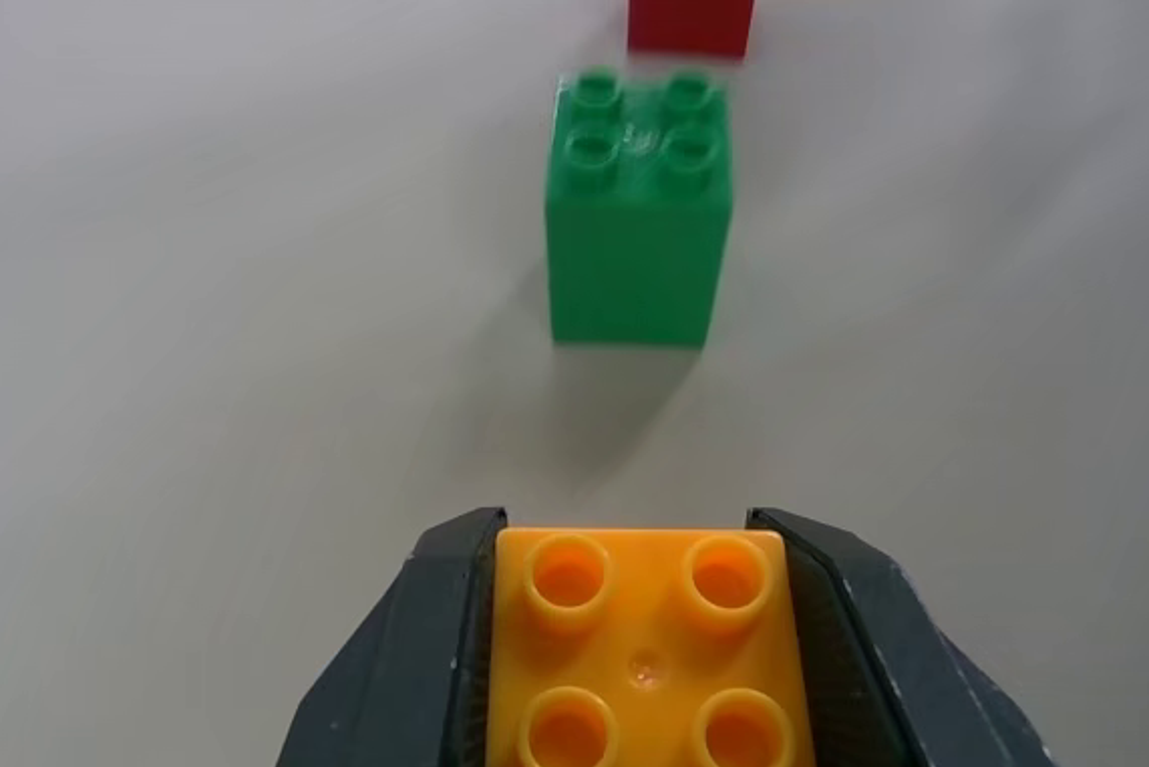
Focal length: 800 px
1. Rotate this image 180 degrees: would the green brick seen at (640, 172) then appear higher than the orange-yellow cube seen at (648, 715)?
No.
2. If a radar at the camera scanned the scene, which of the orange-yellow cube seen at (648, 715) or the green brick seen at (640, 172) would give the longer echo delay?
The green brick.
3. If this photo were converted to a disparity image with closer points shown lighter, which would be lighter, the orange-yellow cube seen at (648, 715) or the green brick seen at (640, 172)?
The orange-yellow cube.
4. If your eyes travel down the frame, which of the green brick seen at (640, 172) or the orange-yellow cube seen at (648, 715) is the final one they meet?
The orange-yellow cube.
